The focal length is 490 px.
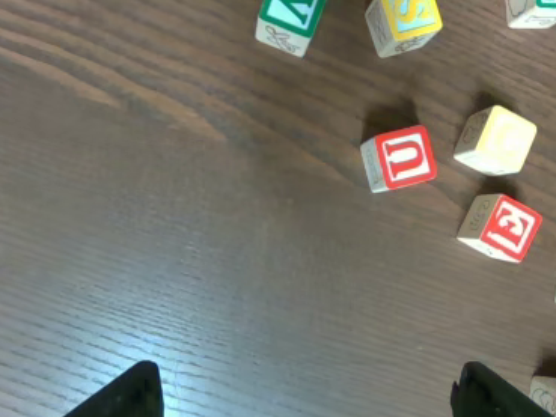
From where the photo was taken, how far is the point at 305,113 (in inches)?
11.36

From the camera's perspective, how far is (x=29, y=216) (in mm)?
274

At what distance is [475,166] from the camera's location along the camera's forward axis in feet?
0.95

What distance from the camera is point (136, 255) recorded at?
278 mm

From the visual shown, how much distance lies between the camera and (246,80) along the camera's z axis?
286 mm

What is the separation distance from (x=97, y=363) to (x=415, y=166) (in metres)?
0.21

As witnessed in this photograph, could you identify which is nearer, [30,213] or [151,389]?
[151,389]

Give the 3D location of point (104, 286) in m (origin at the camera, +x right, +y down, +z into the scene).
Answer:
(-0.096, 0.044, 0.276)

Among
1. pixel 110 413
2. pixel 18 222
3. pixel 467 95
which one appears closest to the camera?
pixel 110 413

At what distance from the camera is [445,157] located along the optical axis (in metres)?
0.30

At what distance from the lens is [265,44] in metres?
0.29

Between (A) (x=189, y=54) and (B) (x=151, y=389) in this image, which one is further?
(A) (x=189, y=54)

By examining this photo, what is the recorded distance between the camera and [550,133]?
303 mm

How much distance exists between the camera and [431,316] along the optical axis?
11.52 inches

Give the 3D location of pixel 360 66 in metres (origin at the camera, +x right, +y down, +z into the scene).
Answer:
(0.050, -0.085, 0.292)

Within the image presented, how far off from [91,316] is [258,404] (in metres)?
0.11

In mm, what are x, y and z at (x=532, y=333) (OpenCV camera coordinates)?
(161, 79, 298)

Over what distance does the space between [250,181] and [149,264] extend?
7.4cm

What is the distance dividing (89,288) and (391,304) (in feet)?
0.57

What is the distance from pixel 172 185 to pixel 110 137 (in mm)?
43

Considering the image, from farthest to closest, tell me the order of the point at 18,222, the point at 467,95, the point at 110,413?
1. the point at 467,95
2. the point at 18,222
3. the point at 110,413

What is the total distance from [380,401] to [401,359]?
28mm
